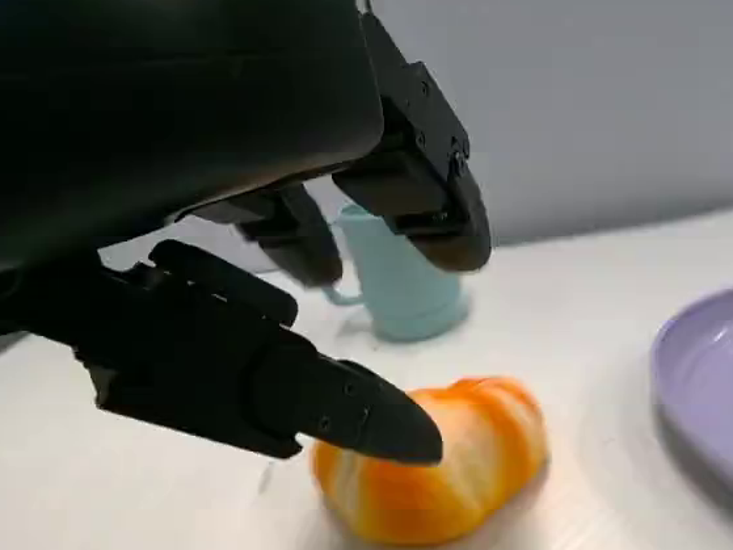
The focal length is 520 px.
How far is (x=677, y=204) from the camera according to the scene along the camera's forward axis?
1.628ft

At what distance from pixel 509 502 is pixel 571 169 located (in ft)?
1.256

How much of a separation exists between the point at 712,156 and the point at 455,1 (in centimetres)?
28.4

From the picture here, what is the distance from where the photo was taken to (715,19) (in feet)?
1.426

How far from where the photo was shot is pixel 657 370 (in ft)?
0.802

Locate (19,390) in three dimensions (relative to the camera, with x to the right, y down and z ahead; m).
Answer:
(-0.321, 0.108, 0.488)

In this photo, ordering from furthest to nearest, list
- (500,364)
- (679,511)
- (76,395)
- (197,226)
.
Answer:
(197,226) > (76,395) > (500,364) > (679,511)

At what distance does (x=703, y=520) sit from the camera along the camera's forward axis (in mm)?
185

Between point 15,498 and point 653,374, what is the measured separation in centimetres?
37.3

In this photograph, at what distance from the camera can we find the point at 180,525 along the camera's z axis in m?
0.259

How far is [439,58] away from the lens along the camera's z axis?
1.626 ft

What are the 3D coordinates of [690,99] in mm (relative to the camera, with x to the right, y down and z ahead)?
(299, -163, 461)

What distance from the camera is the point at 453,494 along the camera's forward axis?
194 millimetres

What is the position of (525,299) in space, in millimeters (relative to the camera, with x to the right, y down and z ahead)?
(125, 20, 401)

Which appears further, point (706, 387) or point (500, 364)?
point (500, 364)

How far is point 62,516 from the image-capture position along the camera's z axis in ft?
0.957

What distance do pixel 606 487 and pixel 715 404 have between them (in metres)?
0.076

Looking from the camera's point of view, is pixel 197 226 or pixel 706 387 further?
pixel 197 226

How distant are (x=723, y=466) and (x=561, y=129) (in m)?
0.382

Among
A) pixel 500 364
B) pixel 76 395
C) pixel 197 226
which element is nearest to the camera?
pixel 500 364

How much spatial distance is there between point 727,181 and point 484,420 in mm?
431

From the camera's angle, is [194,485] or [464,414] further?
[194,485]

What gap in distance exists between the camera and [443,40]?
0.489 metres
